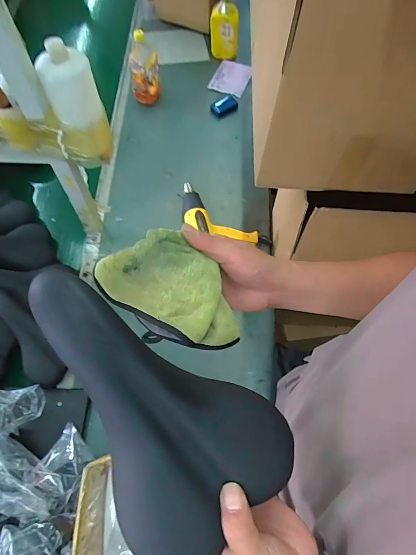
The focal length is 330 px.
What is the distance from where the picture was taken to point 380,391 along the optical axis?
267mm

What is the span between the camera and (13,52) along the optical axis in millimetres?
599

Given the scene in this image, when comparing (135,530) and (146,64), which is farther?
(146,64)

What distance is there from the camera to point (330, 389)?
13.60 inches

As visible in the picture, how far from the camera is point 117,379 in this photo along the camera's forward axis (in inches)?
9.52

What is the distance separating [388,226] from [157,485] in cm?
58.1

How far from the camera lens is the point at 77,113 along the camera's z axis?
2.345 ft

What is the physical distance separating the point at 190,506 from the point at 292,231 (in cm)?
71.8

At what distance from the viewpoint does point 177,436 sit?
0.820 ft

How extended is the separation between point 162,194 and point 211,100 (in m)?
0.50

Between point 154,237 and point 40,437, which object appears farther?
point 40,437

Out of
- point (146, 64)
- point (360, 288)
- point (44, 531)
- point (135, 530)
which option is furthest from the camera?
point (146, 64)

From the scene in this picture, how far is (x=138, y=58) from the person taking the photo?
1.24 metres

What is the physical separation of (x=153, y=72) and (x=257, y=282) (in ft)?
3.89

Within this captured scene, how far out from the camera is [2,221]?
3.307 ft

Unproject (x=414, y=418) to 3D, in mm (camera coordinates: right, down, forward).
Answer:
(143, 98, 220)

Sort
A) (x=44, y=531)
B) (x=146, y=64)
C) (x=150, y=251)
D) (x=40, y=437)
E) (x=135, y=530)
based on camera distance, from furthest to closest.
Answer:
(x=146, y=64)
(x=40, y=437)
(x=44, y=531)
(x=150, y=251)
(x=135, y=530)

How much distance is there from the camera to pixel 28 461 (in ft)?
2.07

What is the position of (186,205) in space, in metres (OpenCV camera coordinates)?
(-0.061, -0.207, 1.009)

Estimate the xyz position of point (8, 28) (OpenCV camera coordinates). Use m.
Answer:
(-0.315, -0.390, 0.576)

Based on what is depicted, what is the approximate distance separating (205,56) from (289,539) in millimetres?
1731

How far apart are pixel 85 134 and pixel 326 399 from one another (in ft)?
2.29

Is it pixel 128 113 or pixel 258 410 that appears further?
pixel 128 113
